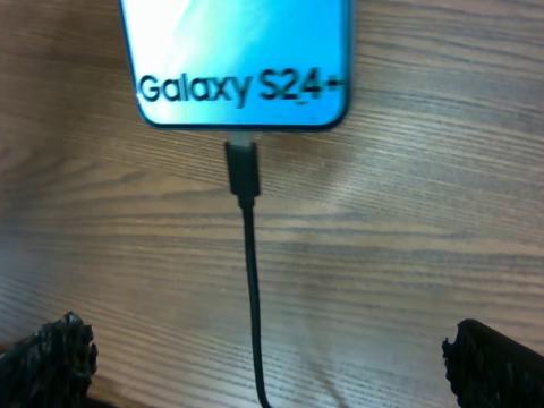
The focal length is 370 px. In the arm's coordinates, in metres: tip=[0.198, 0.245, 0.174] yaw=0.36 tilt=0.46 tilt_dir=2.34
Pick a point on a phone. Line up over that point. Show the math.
Phone: at (241, 61)
Going straight down, the gripper lands at: (325, 246)
Gap right in the image ≈ -0.014 m
Gap up in the image ≈ 0.076 m
Image right, in the arm's axes = (cos(yaw), sin(yaw)) = (cos(0.36), sin(0.36)) = (0.936, 0.352)
Image up, in the arm's axes = (-sin(yaw), cos(yaw)) = (-0.352, 0.936)
Move = gap right * image right + gap up * image up = -0.014 * (0.936, 0.352) + 0.076 * (-0.352, 0.936) = (-0.040, 0.066) m
Target = tip + move = (0.198, 0.245) + (-0.040, 0.066) = (0.158, 0.311) m
Distance to move = sqrt((-0.040)^2 + 0.066^2) = 0.077 m
Already lined up (within 0.02 m)? 0.077 >= 0.02, so no
